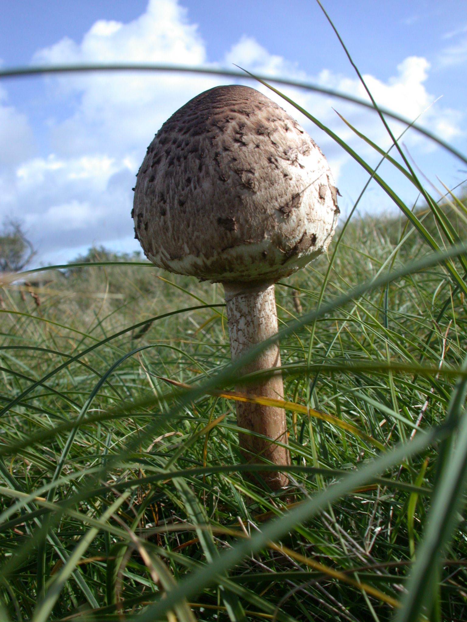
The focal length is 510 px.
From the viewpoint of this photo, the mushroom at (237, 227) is 0.178 m away.
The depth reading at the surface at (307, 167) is 0.191 m.
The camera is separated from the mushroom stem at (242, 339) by 0.207 m.
